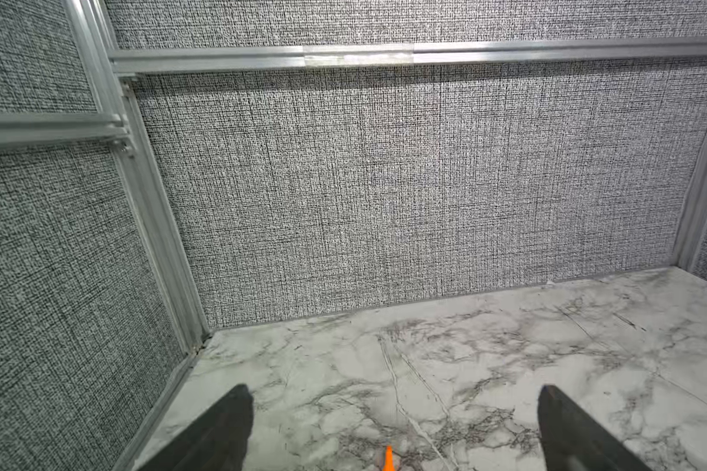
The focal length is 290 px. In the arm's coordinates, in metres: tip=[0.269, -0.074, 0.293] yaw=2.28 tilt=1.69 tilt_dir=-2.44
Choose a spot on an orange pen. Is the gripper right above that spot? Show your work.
Orange pen: pixel (389, 469)
Going straight down, the gripper lands: below the picture
Offset right in the picture ≈ -0.011 m
Offset up in the picture ≈ 0.161 m
Picture right, in the arm's axes = (cos(yaw), sin(yaw)) = (cos(2.28), sin(2.28)) = (-0.651, 0.759)
Picture up, in the arm's axes = (-sin(yaw), cos(yaw)) = (-0.759, -0.651)
Move = offset right × picture right + offset up × picture up = -0.011 × (-0.651, 0.759) + 0.161 × (-0.759, -0.651) = (-0.115, -0.113) m
Target = tip + move = (0.269, -0.074) + (-0.115, -0.113) = (0.154, -0.187) m
Length of the move = √((-0.115)² + (-0.113)²) = 0.161 m
Lined up (within 0.02 m)? 0.161 ≥ 0.02, so no
